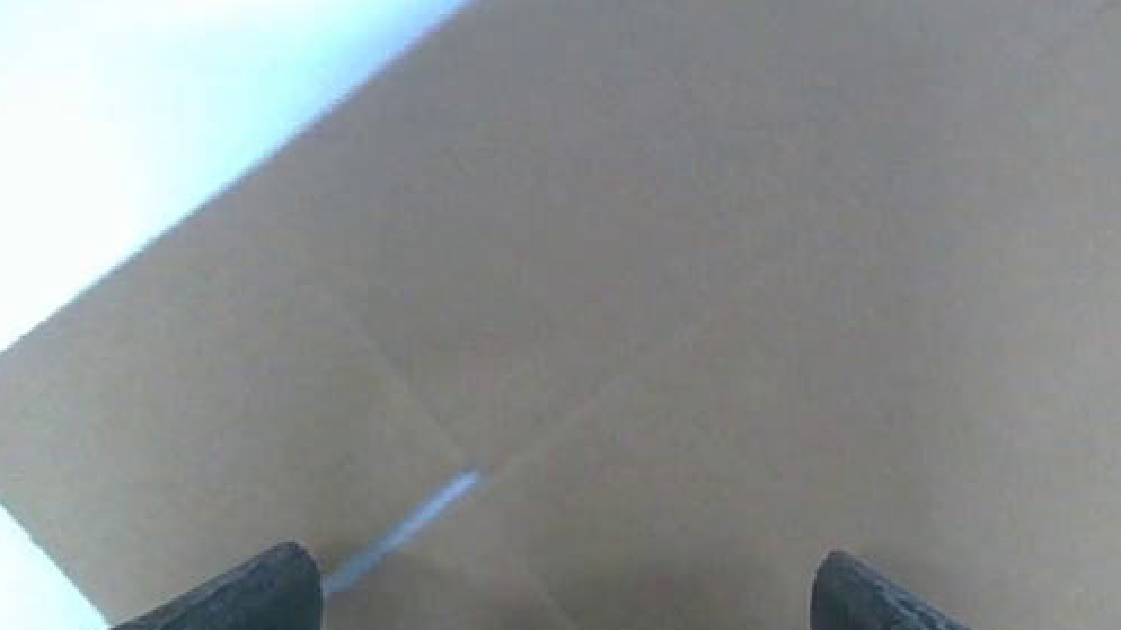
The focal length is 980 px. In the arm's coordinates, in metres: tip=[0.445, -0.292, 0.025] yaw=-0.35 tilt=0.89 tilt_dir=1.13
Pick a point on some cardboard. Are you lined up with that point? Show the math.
Cardboard: pixel (964, 242)
Where the gripper would land, going straight down: (557, 563)
Offset right in the picture: about 0.065 m
Offset up in the picture: about 0.052 m
Picture right, in the arm's axes = (cos(yaw), sin(yaw)) = (cos(-0.35), sin(-0.35)) = (0.939, -0.343)
Picture up, in the arm's axes = (-sin(yaw), cos(yaw)) = (0.343, 0.939)
Move = offset right * picture right + offset up * picture up = 0.065 * (0.939, -0.343) + 0.052 * (0.343, 0.939) = (0.079, 0.027) m
Goal = tip + move = (0.445, -0.292) + (0.079, 0.027) = (0.524, -0.265) m
Length of the move = sqrt(0.079^2 + 0.027^2) = 0.083 m
Lined up (within 0.02 m)? 0.083 >= 0.02, so no
